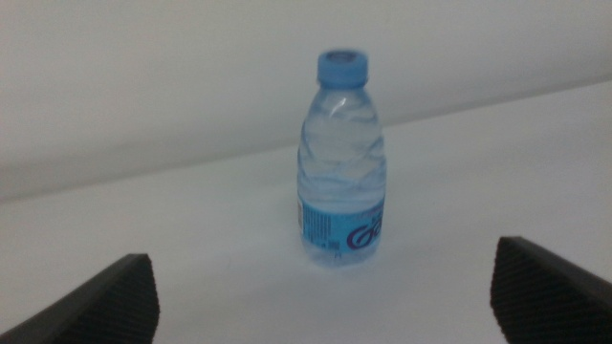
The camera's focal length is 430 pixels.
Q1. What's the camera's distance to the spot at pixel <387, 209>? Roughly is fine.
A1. Approximately 409 mm.

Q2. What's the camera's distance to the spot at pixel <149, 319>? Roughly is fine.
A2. Approximately 91 mm.

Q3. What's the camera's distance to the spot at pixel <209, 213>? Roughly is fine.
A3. Approximately 407 mm.

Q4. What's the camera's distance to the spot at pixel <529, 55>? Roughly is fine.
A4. Approximately 610 mm.

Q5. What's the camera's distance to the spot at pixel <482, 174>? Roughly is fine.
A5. Approximately 448 mm.

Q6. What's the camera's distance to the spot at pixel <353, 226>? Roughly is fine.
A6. Approximately 320 mm.

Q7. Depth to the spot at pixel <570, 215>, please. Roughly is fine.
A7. Its depth is about 388 mm.

